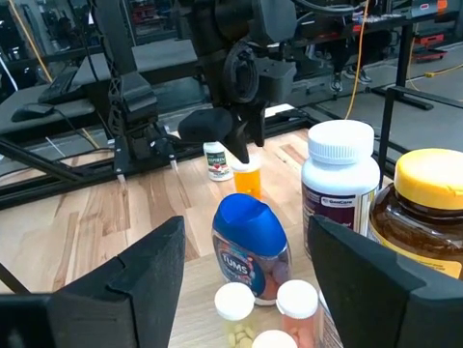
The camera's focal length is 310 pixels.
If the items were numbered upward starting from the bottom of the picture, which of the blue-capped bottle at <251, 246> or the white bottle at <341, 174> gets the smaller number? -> the blue-capped bottle
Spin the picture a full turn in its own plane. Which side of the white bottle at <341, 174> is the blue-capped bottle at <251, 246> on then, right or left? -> left
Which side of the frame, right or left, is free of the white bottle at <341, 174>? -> left
